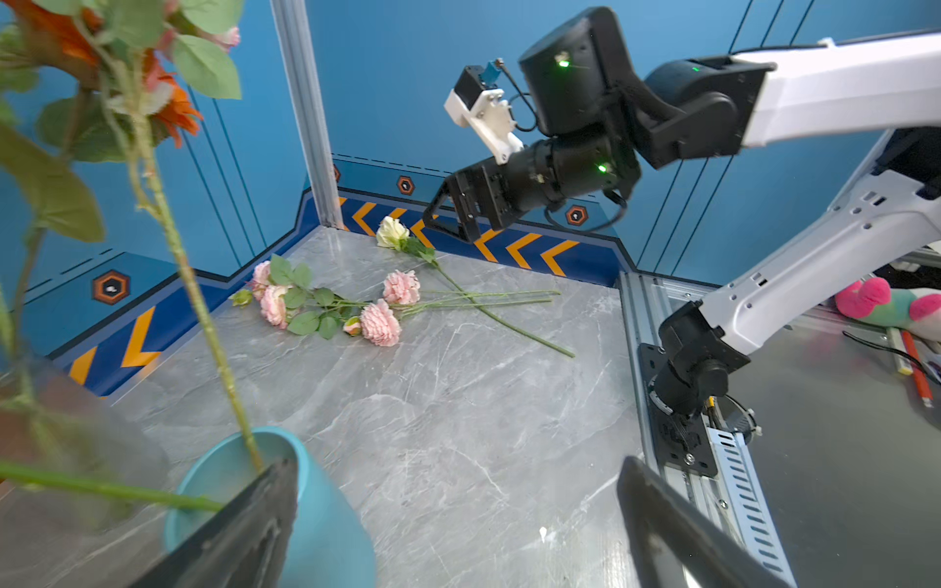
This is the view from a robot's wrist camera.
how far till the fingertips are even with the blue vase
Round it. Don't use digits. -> Six centimetres
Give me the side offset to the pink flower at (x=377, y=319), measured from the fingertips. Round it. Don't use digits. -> Twelve centimetres left
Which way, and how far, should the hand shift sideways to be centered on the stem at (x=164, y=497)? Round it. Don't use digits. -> Fifteen centimetres left
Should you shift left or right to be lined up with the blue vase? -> Left
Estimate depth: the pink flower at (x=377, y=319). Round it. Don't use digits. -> Fifty-two centimetres
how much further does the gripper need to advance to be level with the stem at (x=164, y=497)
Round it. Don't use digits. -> Five centimetres
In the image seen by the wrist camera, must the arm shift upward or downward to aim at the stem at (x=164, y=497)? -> Down
